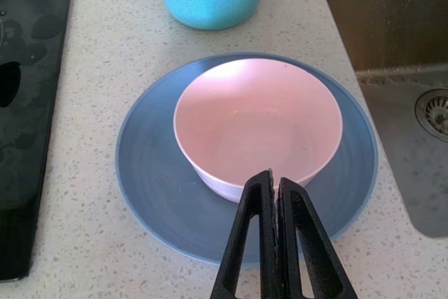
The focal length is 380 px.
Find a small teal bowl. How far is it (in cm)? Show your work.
Position in the image: (211, 9)
Endpoints: (168, 9), (255, 9)
Span in pixels = 255 − 168 = 87 px
Actual span ≈ 8.5 cm
Distance = focal length × actual span / span in pixels = 380 × 8.5 / 87 = 37.1 cm
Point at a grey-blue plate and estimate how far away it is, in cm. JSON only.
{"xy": [178, 208], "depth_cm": 26.2}
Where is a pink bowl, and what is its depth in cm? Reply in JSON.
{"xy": [258, 115], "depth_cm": 30.8}
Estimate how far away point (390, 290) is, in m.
0.26
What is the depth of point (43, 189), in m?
0.28
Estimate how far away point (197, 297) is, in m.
0.25
